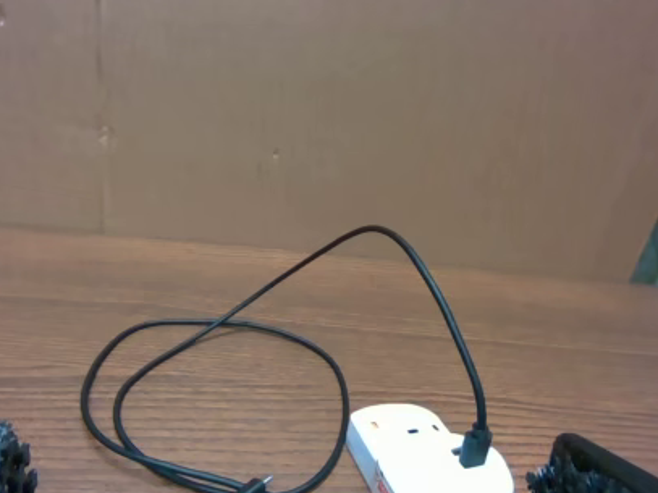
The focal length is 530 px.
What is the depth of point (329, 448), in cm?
34.7
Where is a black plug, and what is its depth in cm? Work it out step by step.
Pixel: (477, 437)
Endpoints: (469, 467), (481, 427)
Size in the image = √((481 − 469)² + (467 − 427)²) = 42 px
Real size ≈ 2.2 cm
Distance from the camera = focal length × real size / size in the image = 530 × 2.2 / 42 = 27.8 cm
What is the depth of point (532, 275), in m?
0.65
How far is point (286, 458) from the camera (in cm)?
33.6
